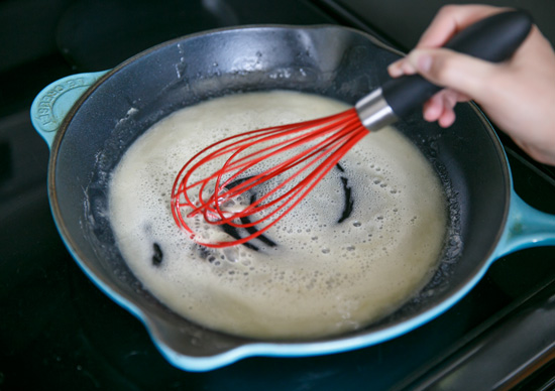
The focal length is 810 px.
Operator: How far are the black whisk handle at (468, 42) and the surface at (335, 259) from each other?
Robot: I'd say 0.143 metres.
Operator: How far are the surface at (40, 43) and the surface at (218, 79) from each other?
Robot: I'd say 0.143 metres.
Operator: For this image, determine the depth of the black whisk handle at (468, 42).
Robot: 0.421 metres or so.
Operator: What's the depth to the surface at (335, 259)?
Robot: About 0.473 metres.
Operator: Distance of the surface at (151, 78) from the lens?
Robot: Estimated at 0.553 metres.
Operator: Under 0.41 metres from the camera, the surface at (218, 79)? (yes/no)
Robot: No.
